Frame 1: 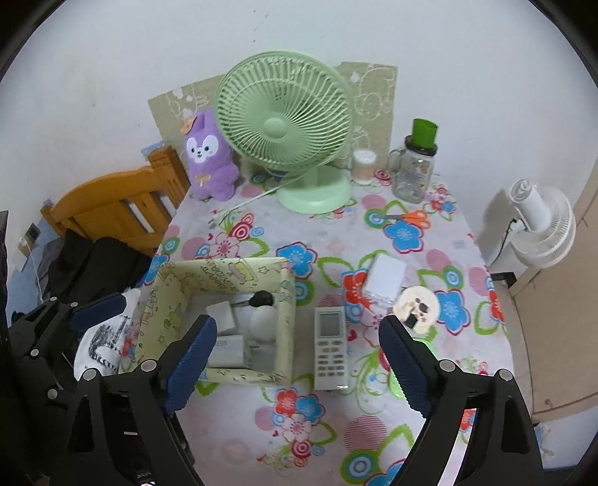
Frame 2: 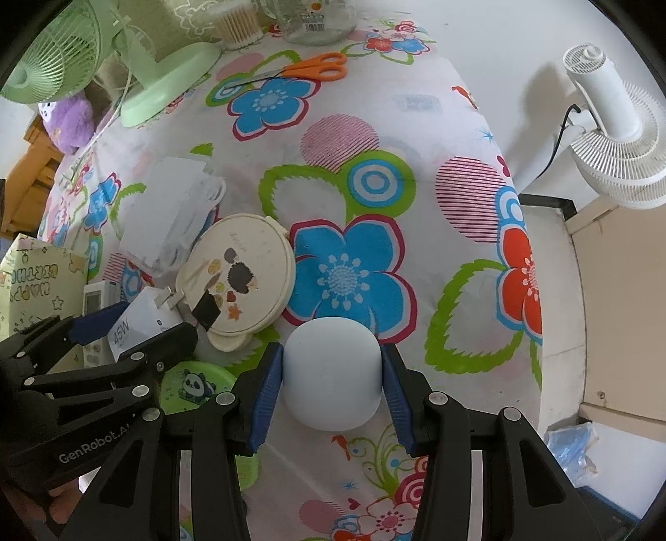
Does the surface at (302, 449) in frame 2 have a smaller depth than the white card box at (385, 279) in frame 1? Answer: yes
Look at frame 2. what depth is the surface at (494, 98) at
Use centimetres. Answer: 35.1 cm
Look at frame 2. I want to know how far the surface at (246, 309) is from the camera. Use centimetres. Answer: 13.6 cm
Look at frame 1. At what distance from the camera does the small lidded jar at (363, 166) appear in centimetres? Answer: 48.0 cm
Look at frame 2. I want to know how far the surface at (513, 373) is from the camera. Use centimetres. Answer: 11.7 cm
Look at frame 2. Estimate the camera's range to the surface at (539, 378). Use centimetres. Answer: 11.3 cm
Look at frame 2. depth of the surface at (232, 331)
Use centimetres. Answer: 13.5 cm
